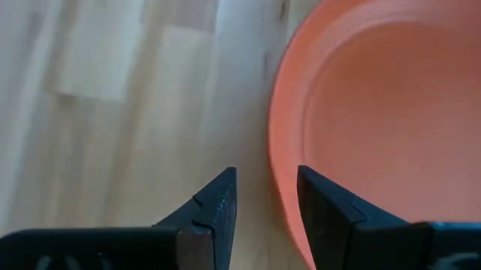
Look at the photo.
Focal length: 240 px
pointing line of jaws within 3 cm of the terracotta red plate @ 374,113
no
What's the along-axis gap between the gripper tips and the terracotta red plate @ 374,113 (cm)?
4.2 cm
